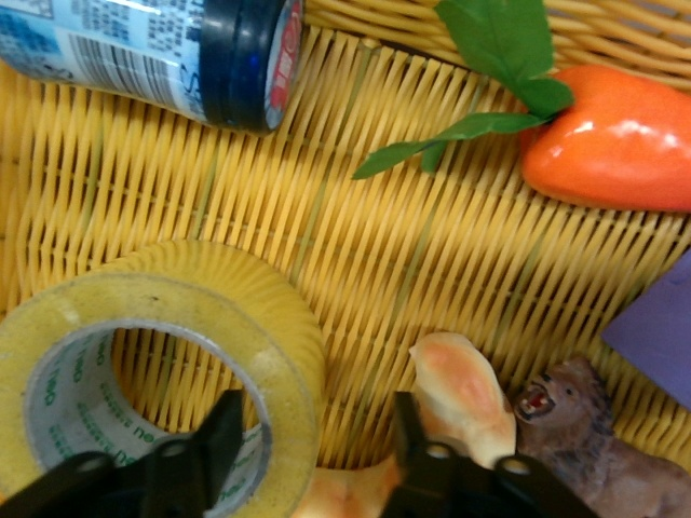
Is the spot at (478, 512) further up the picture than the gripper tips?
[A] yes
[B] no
[B] no
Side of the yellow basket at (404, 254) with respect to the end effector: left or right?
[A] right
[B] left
[A] right
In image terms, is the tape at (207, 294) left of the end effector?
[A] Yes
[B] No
[A] Yes
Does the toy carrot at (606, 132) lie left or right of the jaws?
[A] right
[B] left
[A] right
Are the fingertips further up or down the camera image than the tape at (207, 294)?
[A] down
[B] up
[A] down
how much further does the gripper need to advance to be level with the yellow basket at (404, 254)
0.9 centimeters.
